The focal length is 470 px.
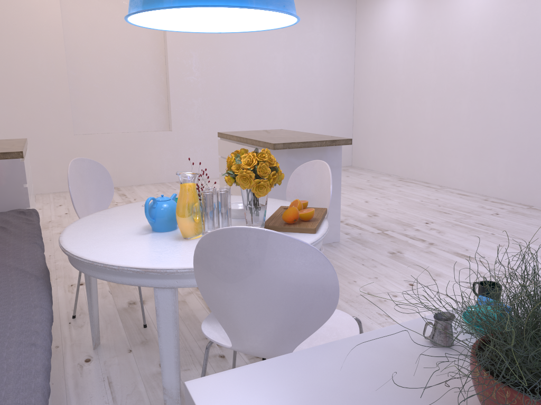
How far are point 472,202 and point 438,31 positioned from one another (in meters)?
2.23

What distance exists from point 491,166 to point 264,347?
477 centimetres

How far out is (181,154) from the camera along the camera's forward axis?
6.46 m

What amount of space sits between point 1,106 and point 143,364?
4.58 meters

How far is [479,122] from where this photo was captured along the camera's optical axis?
17.6ft

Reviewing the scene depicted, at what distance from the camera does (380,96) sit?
690 centimetres

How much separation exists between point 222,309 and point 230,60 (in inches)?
222

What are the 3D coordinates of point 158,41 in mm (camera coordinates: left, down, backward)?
(1477, -2123, -6163)

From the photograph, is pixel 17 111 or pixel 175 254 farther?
pixel 17 111

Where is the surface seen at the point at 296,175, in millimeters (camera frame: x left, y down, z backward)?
(-142, -147, -2537)

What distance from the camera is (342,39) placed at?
718 centimetres

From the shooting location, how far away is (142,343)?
2.28 meters

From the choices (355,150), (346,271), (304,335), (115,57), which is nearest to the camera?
(304,335)

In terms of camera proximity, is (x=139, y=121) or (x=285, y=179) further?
(x=139, y=121)

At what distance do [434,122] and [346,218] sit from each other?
2330mm

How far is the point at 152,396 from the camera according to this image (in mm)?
1877

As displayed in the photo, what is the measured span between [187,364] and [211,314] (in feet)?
2.09

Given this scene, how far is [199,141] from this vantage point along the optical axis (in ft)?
21.4

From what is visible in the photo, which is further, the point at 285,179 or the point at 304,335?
the point at 285,179

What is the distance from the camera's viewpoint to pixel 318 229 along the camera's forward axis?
193 cm

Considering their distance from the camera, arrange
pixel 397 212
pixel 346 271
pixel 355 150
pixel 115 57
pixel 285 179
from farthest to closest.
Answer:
1. pixel 355 150
2. pixel 115 57
3. pixel 397 212
4. pixel 285 179
5. pixel 346 271

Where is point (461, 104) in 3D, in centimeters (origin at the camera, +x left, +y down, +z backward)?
(-227, -117, -557)

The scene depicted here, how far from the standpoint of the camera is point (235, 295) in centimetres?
129
